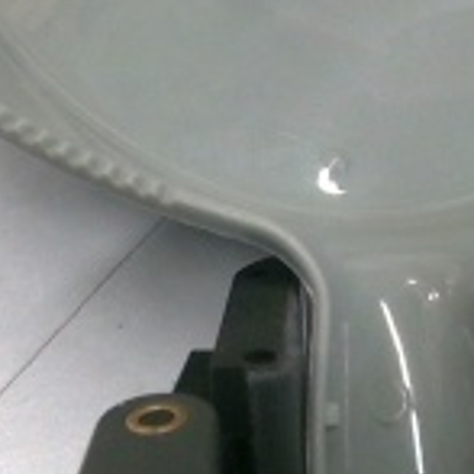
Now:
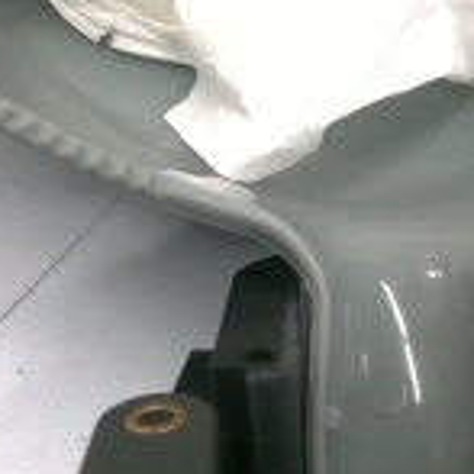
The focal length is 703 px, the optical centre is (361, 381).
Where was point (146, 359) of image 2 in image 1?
hidden
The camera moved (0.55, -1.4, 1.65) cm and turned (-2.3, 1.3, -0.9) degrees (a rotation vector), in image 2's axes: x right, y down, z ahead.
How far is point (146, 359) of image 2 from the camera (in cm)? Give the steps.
Match in image 1: hidden, so can't triangulate
Depth by eye ≈ 10.9 cm
